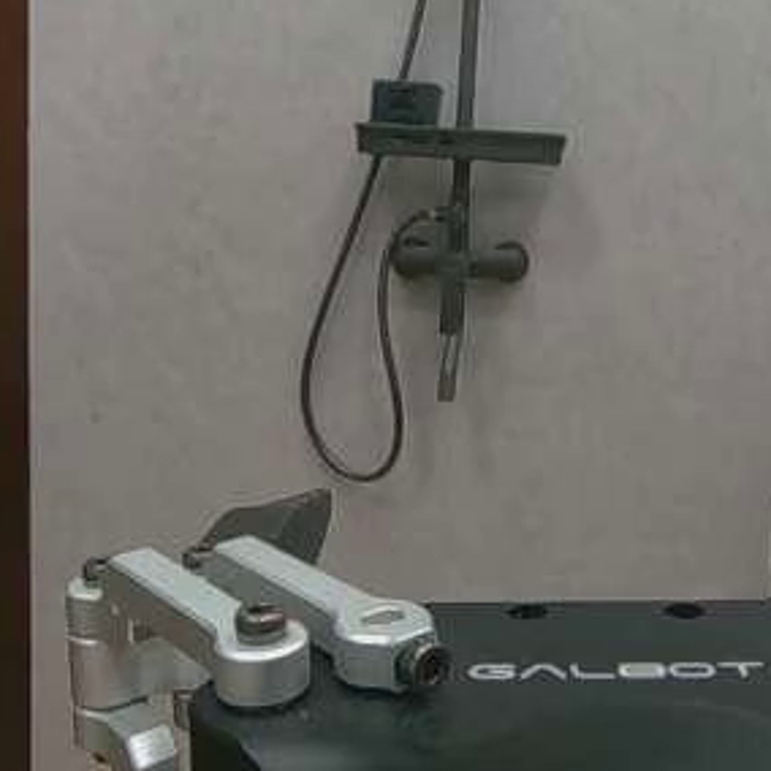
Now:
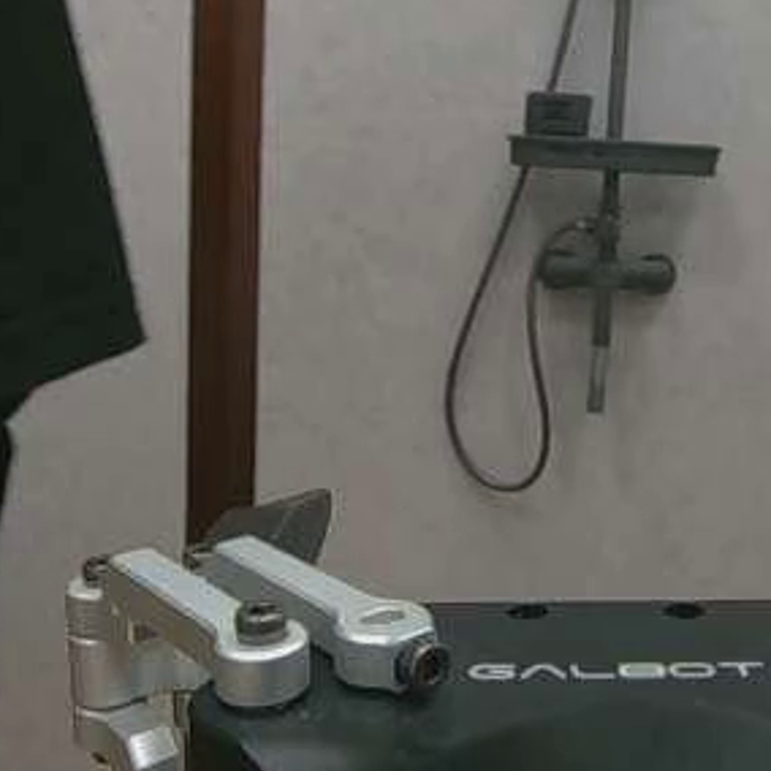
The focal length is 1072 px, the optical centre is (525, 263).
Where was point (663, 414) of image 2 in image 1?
[519, 401]
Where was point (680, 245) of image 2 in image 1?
[532, 233]
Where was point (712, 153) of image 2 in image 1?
[560, 142]
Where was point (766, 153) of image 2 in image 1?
[617, 142]
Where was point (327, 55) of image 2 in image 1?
[177, 42]
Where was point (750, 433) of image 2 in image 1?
[604, 419]
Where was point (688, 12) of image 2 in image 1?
[539, 1]
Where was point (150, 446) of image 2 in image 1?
out of view
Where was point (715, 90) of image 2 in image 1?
[566, 80]
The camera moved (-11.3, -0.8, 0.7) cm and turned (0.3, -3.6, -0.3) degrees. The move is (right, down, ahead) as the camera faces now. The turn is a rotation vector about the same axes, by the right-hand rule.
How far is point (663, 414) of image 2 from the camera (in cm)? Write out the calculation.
Same point in image 1: (519, 401)
Lens distortion: small
Corrected for the turn = (519, 401) rotated by (-0.3, 3.6, 0.3) degrees = (586, 407)
Disparity in x = 586 - 663 = -77 px
Pixels from centre = 586 - 525 = 61 px
Depth = (focal length * move right - pixels from centre * move ahead) / disparity = (1072 * (-11.3) - 61 * 0.7) / (-77) = (-12113.6 - 42.7) / (-77) = -12156.3 / (-77) = 157.9 cm
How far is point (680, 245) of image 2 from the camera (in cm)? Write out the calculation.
Same point in image 1: (532, 233)
Lens distortion: small
Corrected for the turn = (532, 233) rotated by (-0.3, 3.6, 0.3) degrees = (600, 239)
Disparity in x = 600 - 680 = -80 px
Pixels from centre = 600 - 525 = 75 px
Depth = (focal length * move right - pixels from centre * move ahead) / disparity = (1072 * (-11.3) - 75 * 0.7) / (-80) = (-12113.6 - 52.5) / (-80) = -12166.1 / (-80) = 152.1 cm
